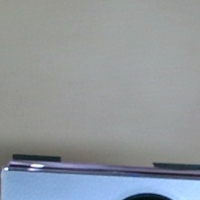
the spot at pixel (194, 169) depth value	13.5 centimetres
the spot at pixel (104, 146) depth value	32.4 centimetres
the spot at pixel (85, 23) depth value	32.7 centimetres
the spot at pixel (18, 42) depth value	32.6 centimetres
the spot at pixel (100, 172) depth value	12.9 centimetres
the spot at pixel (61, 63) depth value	32.6 centimetres
